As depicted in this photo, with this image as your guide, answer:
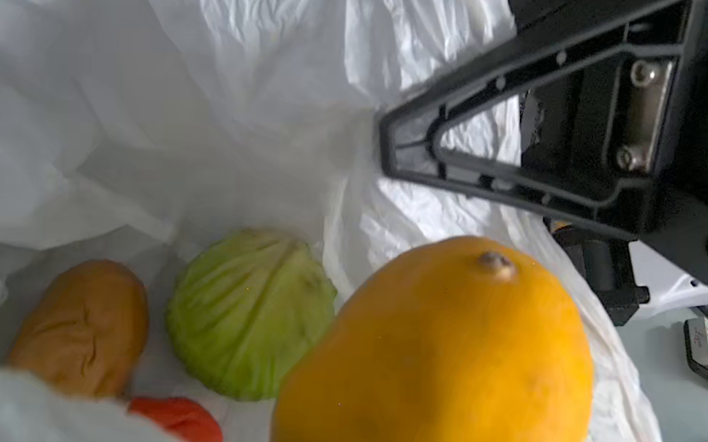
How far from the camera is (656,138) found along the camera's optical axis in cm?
12.1

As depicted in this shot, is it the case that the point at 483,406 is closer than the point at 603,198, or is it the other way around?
the point at 483,406

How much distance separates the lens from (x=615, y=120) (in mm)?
126

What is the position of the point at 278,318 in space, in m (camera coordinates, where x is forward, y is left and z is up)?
(0.276, 0.040, -0.050)

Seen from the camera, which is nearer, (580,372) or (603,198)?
(580,372)

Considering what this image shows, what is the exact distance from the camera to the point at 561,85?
0.138 metres

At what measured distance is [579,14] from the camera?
0.376ft

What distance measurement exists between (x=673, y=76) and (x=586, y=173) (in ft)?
0.107

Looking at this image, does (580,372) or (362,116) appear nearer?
(580,372)

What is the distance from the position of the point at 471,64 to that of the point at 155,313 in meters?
0.267

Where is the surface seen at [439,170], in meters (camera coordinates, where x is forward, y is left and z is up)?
(0.127, -0.023, 0.012)

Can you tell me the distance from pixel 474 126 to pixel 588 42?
33 mm

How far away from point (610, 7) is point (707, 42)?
0.087 feet

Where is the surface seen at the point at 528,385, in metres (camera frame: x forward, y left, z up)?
(0.073, -0.027, -0.024)

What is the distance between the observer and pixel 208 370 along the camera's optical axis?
0.921ft

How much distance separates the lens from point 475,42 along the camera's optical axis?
119 mm

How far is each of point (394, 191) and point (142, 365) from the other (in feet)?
0.778

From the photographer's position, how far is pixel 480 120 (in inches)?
5.12

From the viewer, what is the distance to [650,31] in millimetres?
111

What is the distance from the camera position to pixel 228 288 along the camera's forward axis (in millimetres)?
280

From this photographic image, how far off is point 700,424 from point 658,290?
17.28 inches
